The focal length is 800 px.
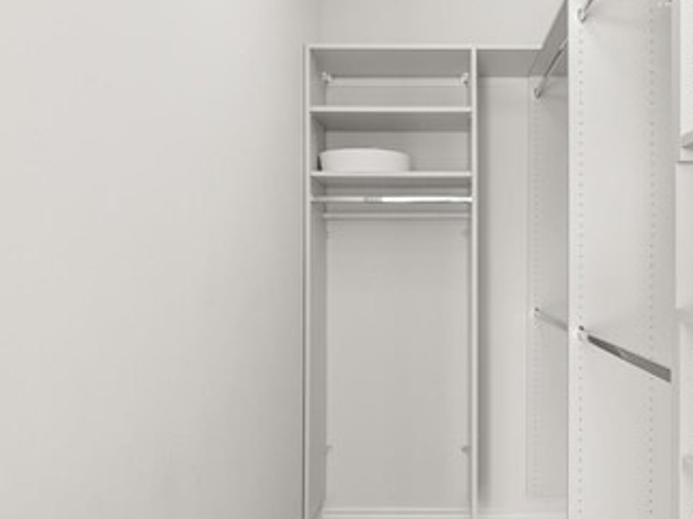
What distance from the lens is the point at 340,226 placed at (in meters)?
3.27

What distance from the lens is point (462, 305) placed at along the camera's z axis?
10.6 feet

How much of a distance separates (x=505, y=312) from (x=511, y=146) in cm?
67

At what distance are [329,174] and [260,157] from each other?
26.6 inches

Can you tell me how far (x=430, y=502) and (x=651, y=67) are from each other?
6.40 feet

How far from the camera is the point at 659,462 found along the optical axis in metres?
2.13

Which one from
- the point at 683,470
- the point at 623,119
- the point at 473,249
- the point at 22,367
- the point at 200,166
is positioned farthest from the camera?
the point at 473,249

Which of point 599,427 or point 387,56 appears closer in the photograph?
point 599,427

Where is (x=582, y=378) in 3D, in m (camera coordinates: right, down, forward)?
(0.66, 0.34, 2.16)

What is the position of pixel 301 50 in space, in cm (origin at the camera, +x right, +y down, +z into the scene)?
(-15, -73, 288)

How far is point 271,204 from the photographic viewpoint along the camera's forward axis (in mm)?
2429

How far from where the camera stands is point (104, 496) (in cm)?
124

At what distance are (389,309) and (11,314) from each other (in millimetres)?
2339

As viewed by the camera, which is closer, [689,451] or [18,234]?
[18,234]

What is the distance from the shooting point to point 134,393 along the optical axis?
1351 millimetres

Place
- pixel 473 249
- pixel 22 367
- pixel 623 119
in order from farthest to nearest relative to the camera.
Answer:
pixel 473 249 > pixel 623 119 > pixel 22 367

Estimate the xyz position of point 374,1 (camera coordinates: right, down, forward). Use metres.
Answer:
(0.12, -1.04, 3.25)

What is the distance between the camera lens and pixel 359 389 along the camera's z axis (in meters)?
3.30

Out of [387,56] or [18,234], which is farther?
[387,56]

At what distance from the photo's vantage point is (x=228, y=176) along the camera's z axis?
1.95 m

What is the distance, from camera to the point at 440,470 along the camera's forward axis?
323cm

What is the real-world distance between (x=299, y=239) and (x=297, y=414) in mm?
605

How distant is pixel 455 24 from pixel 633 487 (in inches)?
76.8
